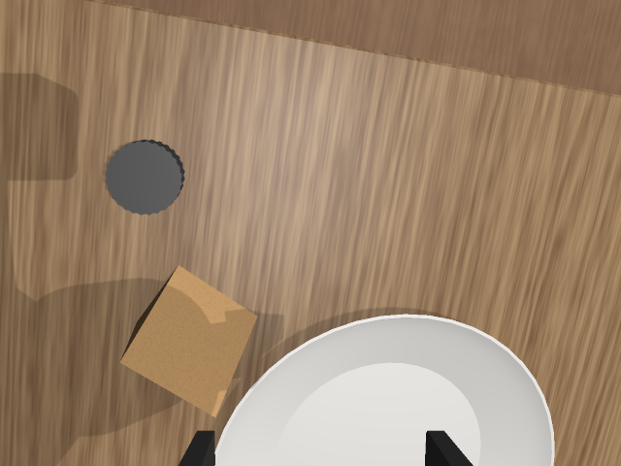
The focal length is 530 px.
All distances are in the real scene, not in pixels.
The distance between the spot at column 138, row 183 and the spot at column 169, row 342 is 9.1 centimetres.
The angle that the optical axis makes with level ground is 75°.
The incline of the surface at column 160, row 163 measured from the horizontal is 0°.
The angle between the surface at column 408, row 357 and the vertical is 65°.
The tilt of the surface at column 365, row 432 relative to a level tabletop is 0°.
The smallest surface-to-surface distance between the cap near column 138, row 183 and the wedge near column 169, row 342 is 3.8 centimetres.
